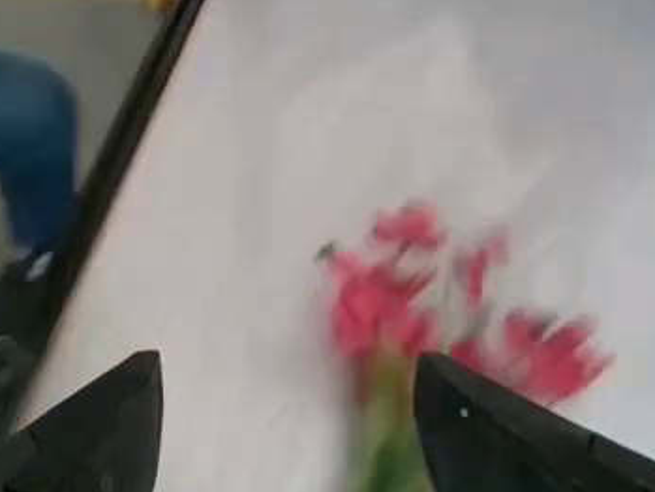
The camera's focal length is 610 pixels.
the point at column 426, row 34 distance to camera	17.1 in
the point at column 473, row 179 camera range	14.7 in
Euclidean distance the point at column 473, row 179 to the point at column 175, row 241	7.0 in
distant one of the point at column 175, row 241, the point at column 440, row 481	The point at column 175, row 241
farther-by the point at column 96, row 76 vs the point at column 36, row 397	4.6 in
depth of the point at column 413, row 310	12.6 in
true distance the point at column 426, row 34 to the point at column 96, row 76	8.9 in
